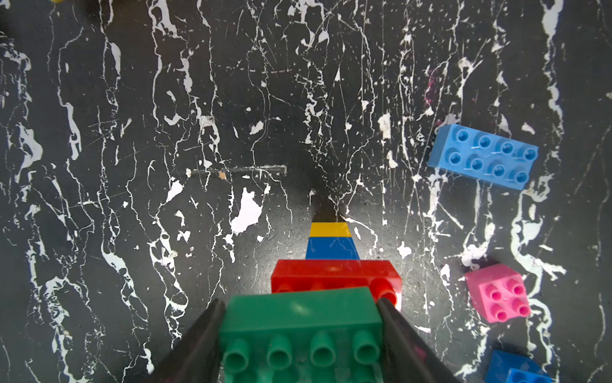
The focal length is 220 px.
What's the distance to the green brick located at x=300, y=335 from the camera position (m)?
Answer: 0.085
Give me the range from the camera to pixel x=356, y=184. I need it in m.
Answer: 0.196
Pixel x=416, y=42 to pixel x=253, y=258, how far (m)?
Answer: 0.226
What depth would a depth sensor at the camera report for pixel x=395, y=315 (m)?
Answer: 0.083
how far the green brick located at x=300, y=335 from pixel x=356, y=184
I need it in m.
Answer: 0.134
